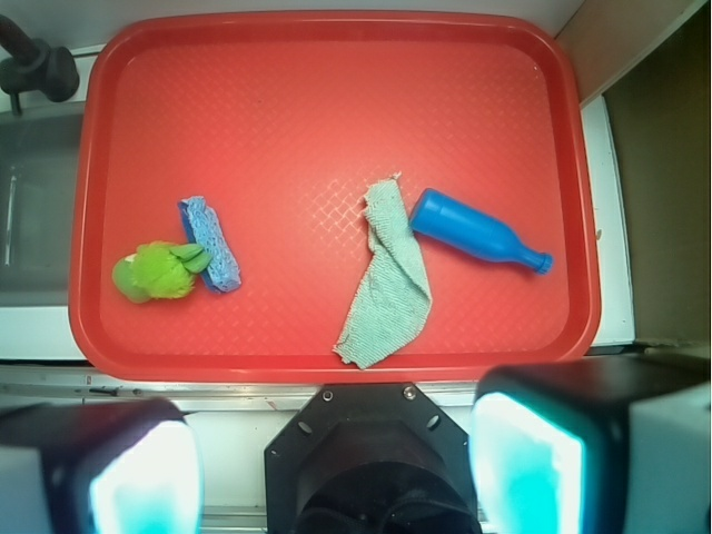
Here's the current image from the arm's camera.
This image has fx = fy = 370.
<question>What's the range from the camera to the green animal? Answer in a sentence.</question>
<answer>The green animal is at a depth of 24.6 centimetres.</answer>
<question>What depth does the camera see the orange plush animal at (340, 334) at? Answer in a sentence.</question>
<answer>I don't see the orange plush animal anywhere in the frame.</answer>
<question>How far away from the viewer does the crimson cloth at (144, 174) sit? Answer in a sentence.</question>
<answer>I'd need a view that shows the crimson cloth, and this one doesn't.</answer>
<question>Where in the image can you see the pale teal cloth?</question>
<answer>(389, 279)</answer>
<question>What's the depth to the red tray at (335, 67)? Answer in a sentence.</question>
<answer>The picture puts the red tray at (335, 67) at a depth of 30.1 centimetres.</answer>
<question>Determine whether the blue bottle is located at a distance greater than 63 centimetres from the camera. Yes or no?</question>
<answer>No.</answer>
